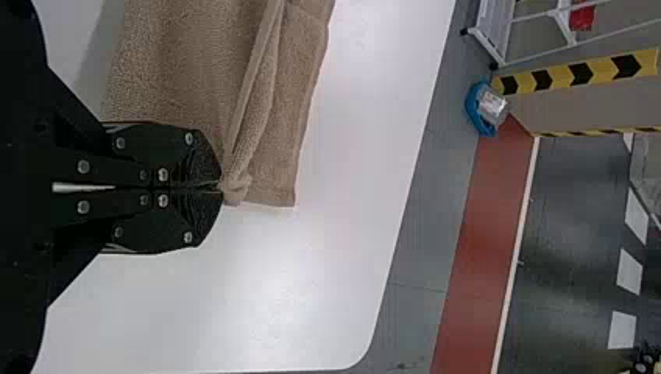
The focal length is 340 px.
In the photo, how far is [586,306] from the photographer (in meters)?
4.10

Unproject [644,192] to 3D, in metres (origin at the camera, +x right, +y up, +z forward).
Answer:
(5.179, -0.115, 5.624)

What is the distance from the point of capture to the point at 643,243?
626.0 centimetres

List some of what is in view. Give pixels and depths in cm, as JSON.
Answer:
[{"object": "towel", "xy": [187, 70], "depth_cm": 25.4}]

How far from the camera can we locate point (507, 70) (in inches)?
83.60

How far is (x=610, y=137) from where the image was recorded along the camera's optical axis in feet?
14.29

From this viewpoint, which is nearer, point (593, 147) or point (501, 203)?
point (501, 203)

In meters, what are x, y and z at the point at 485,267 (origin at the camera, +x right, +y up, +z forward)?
(1.036, -0.565, 2.329)

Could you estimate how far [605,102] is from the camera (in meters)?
1.96

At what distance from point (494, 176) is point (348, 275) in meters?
2.22

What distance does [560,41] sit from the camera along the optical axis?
1.90m

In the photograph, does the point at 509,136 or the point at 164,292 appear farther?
the point at 509,136

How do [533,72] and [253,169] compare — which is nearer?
[253,169]

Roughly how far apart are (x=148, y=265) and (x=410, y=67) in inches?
14.76

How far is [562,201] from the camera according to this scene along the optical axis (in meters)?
3.28

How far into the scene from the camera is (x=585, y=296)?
404.1 cm

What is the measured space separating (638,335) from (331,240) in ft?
29.49

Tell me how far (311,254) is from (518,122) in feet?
8.62
